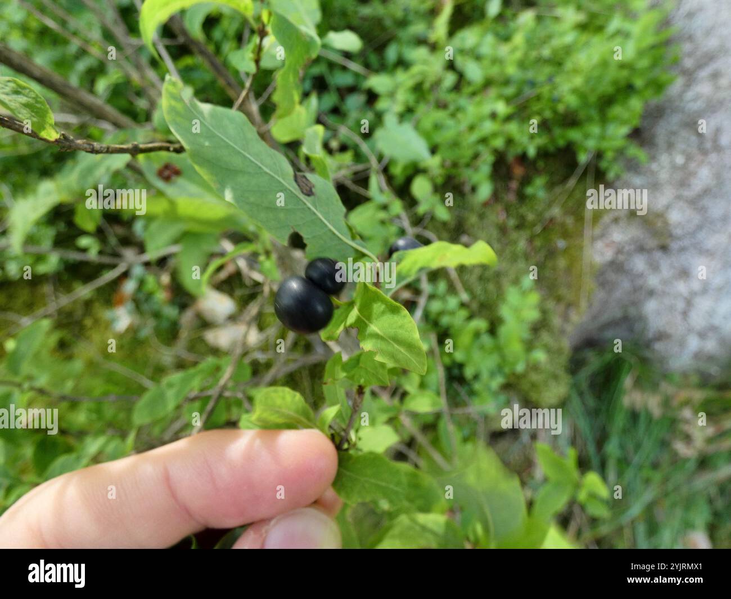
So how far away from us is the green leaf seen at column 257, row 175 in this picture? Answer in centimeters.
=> 11.3 cm
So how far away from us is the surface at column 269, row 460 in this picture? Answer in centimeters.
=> 15.0 cm
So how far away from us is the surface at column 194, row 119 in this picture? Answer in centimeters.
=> 10.9 cm
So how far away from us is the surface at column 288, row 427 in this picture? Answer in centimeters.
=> 14.2 cm
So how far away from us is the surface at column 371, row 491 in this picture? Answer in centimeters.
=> 13.8 cm
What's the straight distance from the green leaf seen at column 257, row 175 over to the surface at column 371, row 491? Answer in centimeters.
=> 8.1 cm
